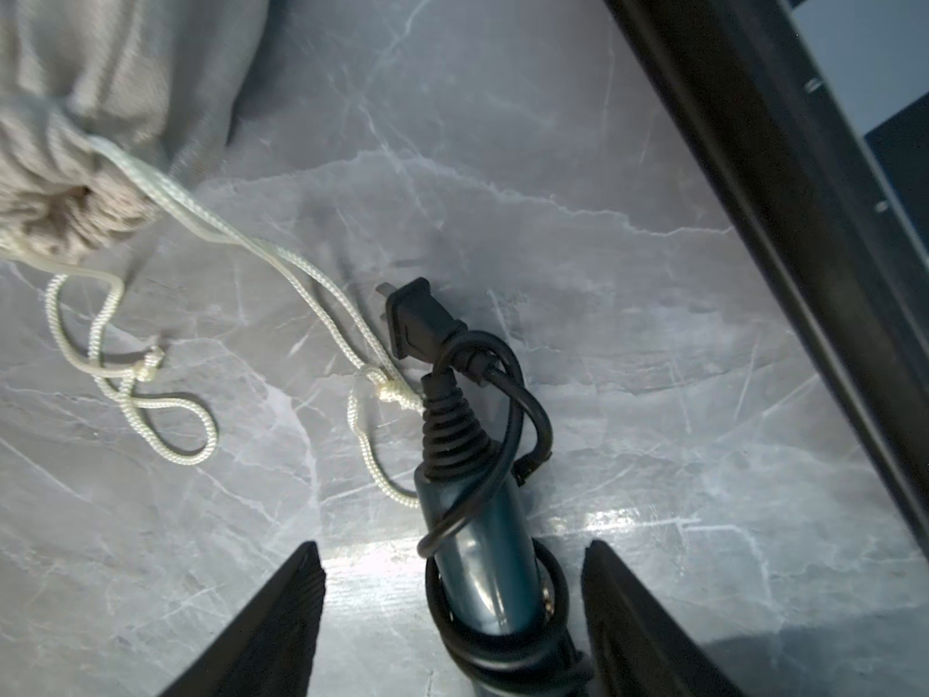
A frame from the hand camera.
Should the TCP slide left or right to align with the white drawstring located at <157, 184>? -> Left
How far is it, along the gripper's heading, from the fingertips to the white drawstring located at <157, 184>, in centimetres? -> About 3.7 cm
How big a vertical shift, in the gripper's frame, aims the gripper at the white drawstring located at <157, 184>, in centimetres? -> Up 7.7 cm
